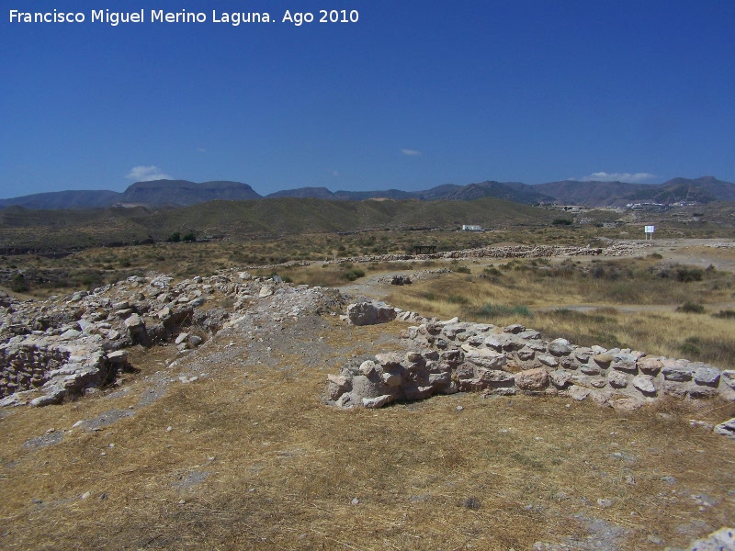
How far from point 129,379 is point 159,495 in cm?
563

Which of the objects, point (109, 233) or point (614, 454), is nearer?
point (614, 454)

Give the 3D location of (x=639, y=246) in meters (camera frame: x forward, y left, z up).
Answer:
(47.44, -25.46, 2.70)

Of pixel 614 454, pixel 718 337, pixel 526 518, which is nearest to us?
pixel 526 518

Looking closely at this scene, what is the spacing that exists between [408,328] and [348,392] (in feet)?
11.5

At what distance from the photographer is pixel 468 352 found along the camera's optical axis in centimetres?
897

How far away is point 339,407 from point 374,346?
304 cm

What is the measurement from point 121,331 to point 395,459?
929 centimetres

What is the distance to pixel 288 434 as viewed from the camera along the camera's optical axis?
7125 millimetres

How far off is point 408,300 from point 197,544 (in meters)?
15.7

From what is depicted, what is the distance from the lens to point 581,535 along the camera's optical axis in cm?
457

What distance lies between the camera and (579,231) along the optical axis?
72.1m

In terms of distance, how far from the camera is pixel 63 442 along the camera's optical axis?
24.9ft

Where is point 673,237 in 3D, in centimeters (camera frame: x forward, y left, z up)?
(6006, -3626, 451)

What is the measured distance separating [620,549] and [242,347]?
869 centimetres

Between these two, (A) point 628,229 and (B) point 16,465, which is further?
(A) point 628,229

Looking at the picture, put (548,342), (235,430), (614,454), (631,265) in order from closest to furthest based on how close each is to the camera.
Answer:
(614,454), (235,430), (548,342), (631,265)

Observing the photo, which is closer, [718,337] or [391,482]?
[391,482]

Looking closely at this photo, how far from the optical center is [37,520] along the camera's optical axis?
5.49m

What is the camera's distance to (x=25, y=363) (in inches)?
456

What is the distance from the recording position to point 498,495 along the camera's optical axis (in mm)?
5277

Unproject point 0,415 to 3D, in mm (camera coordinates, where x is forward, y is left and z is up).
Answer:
(9117, 6592, -2517)

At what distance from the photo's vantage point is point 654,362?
24.9 feet
